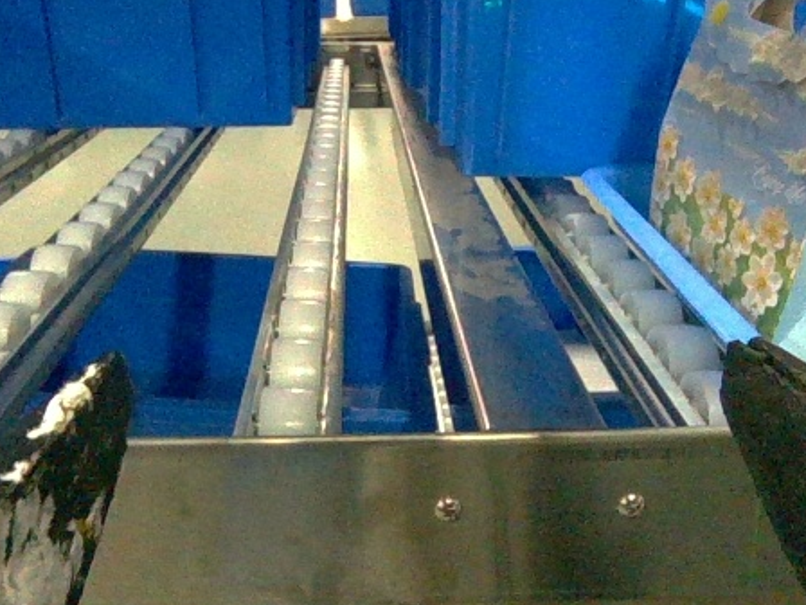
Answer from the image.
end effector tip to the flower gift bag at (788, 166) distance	23.4 centimeters
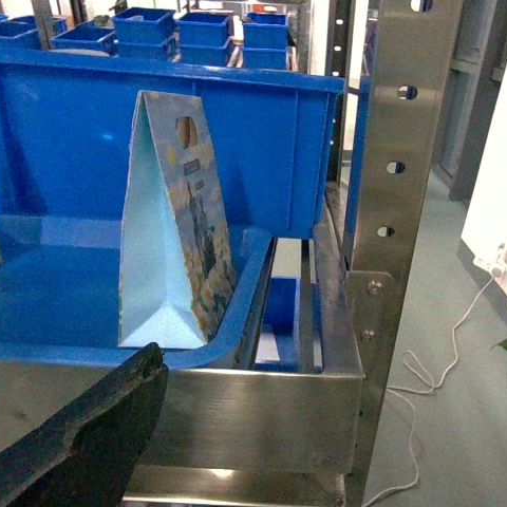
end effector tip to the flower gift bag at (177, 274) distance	17.4 centimeters
